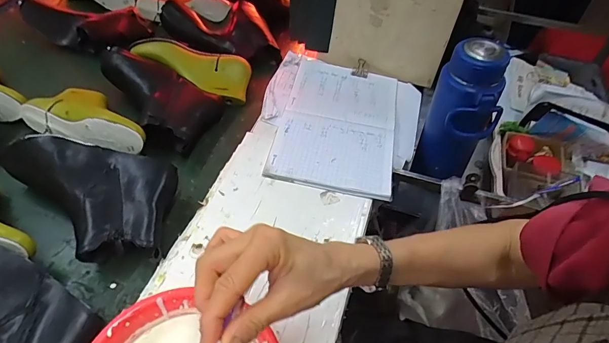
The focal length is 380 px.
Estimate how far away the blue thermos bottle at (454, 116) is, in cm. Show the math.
Edge pixels: (489, 38), (444, 179)
Physical size ~ 24.7 cm
Apparent size = sqrt((489 - 444)**2 + (179 - 38)**2) = 148 px
Distance = focal length * physical size / apparent size = 380 * 24.7 / 148 = 63.4 cm
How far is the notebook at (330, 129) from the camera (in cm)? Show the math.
Edge pixels: (278, 120), (393, 144)
Physical size ~ 21.5 cm
Apparent size = sqrt((393 - 278)**2 + (144 - 120)**2) = 117 px
Distance = focal length * physical size / apparent size = 380 * 21.5 / 117 = 69.8 cm
